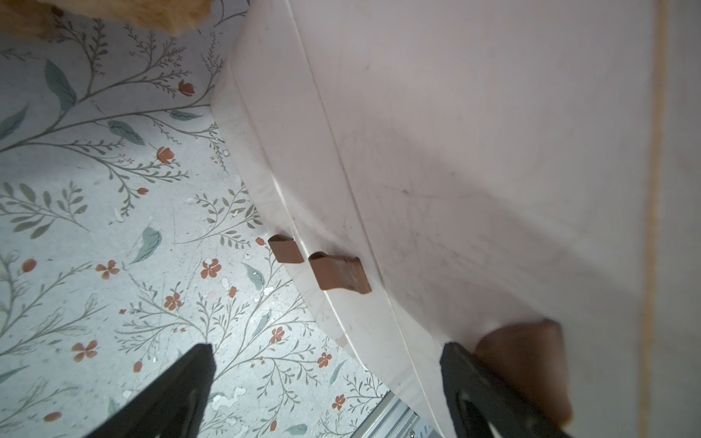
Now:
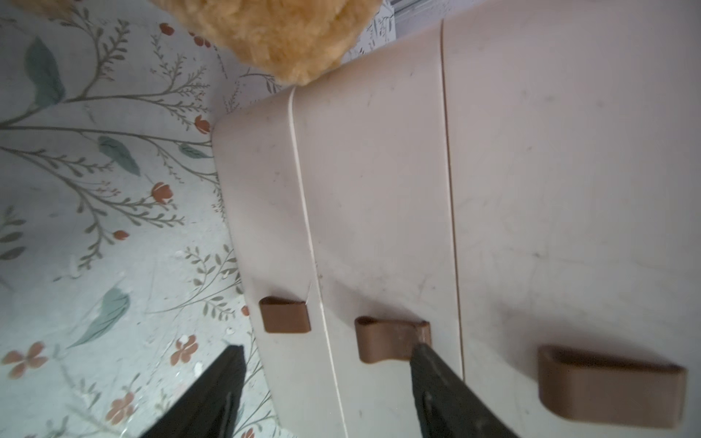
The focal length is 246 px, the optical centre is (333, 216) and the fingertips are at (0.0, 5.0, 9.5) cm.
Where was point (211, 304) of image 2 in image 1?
[226, 237]
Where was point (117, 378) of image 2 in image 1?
[165, 283]
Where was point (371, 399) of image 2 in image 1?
[351, 317]
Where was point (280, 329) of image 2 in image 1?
[284, 260]
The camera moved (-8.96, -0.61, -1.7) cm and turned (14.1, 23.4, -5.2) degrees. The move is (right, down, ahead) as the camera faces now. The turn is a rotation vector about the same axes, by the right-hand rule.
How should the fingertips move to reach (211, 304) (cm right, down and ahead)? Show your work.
Same point in image 1: (226, 237)
Lens distortion: small
With the camera's turn undone = (226, 237) rotated by (-14.1, -23.4, 5.2) degrees = (51, 301)
Shift in x = 51 - 211 = -160 px
Pixels from centre = 51 - 333 = -282 px
Depth = (focal length * move right - pixels from centre * move ahead) / shift = (246 * (-8.96) - (-282) * (-1.7)) / (-160) = (-2204.16 - 479.4) / (-160) = -2683.56 / (-160) = 16.8 cm
Right of the camera ≈ -8.3 cm
Down from the camera ≈ 5.6 cm
Offset = (right, down, depth) - fingertips = (-8.3, 5.6, 16.8) - (0.0, 5.0, 9.5) = (-8.3, 0.6, 7.3) cm
Is that point where the fingertips would close? no
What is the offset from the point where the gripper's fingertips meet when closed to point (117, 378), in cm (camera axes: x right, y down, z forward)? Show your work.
Same point in image 1: (165, 283)
Lens distortion: small
With the camera's turn undone = (165, 283) rotated by (-14.1, -23.4, 5.2) degrees = (-124, 387)
Shift in x = -124 - 117 = -241 px
Pixels from centre = -124 - 333 = -457 px
Depth = (focal length * move right - pixels from centre * move ahead) / shift = (246 * (-8.96) - (-457) * (-1.7)) / (-241) = (-2204.16 - 776.9) / (-241) = -2981.06 / (-241) = 12.4 cm
Right of the camera ≈ -10.9 cm
Down from the camera ≈ 7.7 cm
Offset = (right, down, depth) - fingertips = (-10.9, 7.7, 12.4) - (0.0, 5.0, 9.5) = (-10.9, 2.7, 2.9) cm
Is that point where the fingertips would close? no
